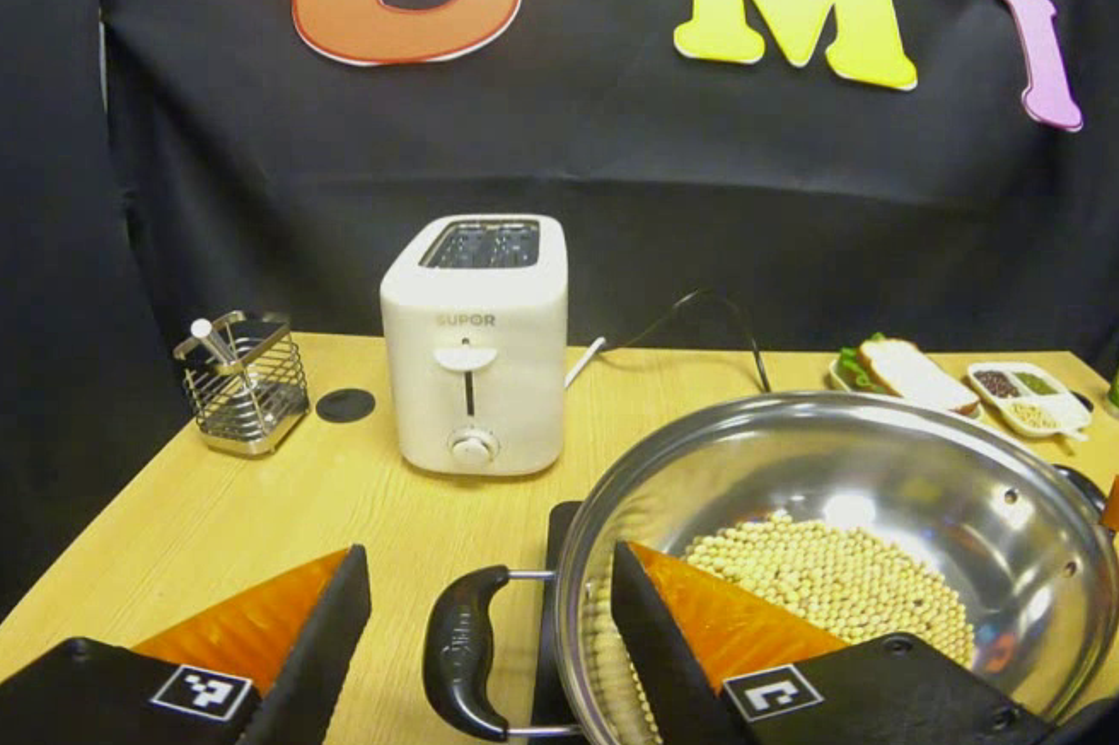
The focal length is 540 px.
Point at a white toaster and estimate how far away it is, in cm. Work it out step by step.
Location: (475, 287)
Edges: (386, 345), (565, 345)
Size in pixels = 565 - 386 = 179 px
Real size ≈ 10.8 cm
Distance = focal length × real size / size in pixels = 540 × 10.8 / 179 = 32.6 cm
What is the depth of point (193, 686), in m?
0.060
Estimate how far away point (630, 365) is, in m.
0.541
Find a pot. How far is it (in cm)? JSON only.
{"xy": [860, 461], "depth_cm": 24.7}
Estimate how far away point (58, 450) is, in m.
0.468
